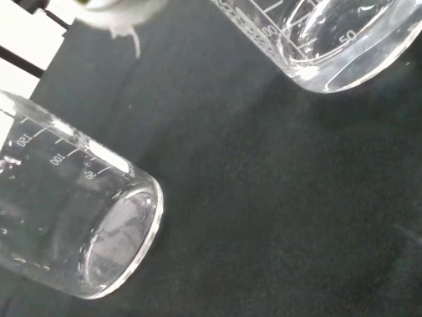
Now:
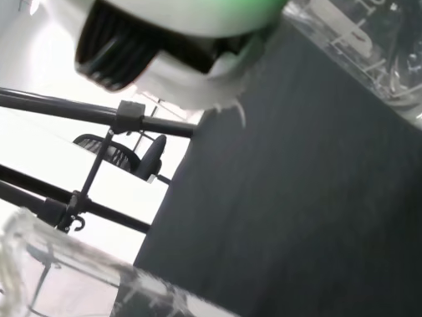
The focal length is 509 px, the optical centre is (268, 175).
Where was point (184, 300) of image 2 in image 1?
[87, 143]
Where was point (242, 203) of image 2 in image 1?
[140, 66]
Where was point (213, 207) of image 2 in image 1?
[111, 64]
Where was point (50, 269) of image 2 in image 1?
out of view
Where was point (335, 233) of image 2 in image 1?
[213, 108]
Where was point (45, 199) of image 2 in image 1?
out of view
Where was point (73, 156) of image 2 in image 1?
out of view
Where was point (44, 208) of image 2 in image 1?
out of view
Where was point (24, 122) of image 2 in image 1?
out of view
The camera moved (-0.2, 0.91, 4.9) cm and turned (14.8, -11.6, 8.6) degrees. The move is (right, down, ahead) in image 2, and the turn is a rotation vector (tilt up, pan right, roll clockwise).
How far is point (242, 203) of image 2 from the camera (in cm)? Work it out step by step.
Match in image 1: (140, 66)
Lens distortion: small
Corrected for the turn = (140, 66) rotated by (-14.8, 11.6, -8.6) degrees = (243, 212)
Disparity in y = 212 - 203 = 9 px, too small to triangulate
Estimated depth ≈ 30.7 cm
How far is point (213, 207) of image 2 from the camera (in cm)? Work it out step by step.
Match in image 1: (111, 64)
Lens distortion: small
Corrected for the turn = (111, 64) rotated by (-14.8, 11.6, -8.6) degrees = (216, 215)
Disparity in y = 215 - 207 = 8 px, too small to triangulate
Estimated depth ≈ 36.2 cm
